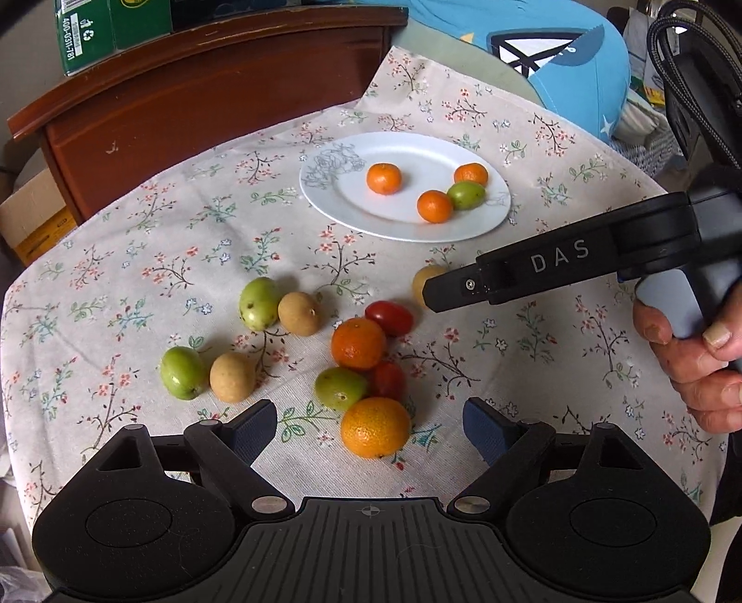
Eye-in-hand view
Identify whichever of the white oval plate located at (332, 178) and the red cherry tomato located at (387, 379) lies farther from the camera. The white oval plate.
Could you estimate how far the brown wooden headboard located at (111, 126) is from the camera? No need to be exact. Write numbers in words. Nine inches.
